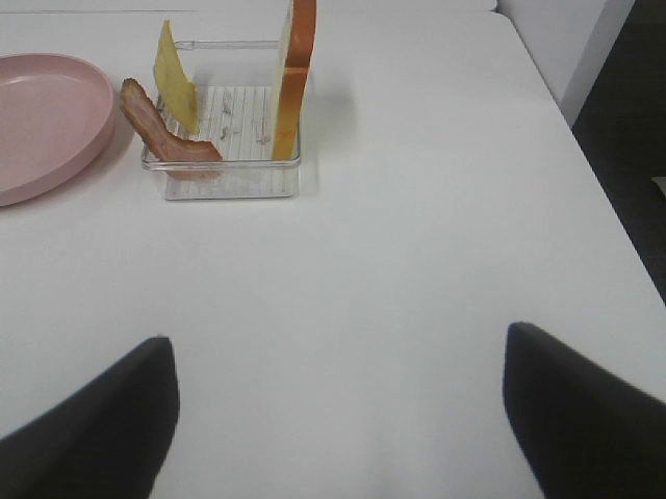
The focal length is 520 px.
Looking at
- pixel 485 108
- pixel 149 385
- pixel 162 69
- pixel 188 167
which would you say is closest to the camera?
pixel 149 385

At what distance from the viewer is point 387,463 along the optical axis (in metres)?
0.33

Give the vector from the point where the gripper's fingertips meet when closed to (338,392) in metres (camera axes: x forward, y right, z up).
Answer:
(0.238, 0.004, -0.080)

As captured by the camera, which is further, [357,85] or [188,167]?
[357,85]

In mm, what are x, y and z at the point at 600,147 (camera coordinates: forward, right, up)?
(1699, 867, 272)

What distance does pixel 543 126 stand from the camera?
549mm

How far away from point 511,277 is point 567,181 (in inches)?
5.35

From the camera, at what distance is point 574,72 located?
1.872 ft

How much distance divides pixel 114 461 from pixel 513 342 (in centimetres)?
8.2

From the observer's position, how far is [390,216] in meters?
0.46

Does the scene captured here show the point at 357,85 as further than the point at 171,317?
Yes

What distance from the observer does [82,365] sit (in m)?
0.37

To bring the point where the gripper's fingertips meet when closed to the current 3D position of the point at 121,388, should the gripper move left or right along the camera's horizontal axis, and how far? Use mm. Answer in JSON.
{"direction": "left", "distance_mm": 37}

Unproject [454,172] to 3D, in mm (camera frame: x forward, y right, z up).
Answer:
(502, 117, 57)

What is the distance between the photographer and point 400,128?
54.2cm

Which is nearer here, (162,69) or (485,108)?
(162,69)

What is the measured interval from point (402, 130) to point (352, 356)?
0.26 meters

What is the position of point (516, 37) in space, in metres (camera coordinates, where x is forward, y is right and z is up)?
(0.657, 0.230, 0.242)

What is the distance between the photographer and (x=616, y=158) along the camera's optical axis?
1.67 m

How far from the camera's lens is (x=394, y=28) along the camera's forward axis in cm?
66.4

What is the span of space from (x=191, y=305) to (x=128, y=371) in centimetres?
31.2

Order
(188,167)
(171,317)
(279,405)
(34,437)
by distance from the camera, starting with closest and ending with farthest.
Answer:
(34,437), (279,405), (171,317), (188,167)

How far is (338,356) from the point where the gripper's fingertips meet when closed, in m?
0.26

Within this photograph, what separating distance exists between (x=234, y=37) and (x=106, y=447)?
62.4cm

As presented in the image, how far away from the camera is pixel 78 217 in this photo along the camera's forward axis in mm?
455

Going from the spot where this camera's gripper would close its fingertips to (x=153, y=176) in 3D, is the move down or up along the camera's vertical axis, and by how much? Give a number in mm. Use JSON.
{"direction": "up", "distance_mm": 78}

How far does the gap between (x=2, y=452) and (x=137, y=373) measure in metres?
0.03
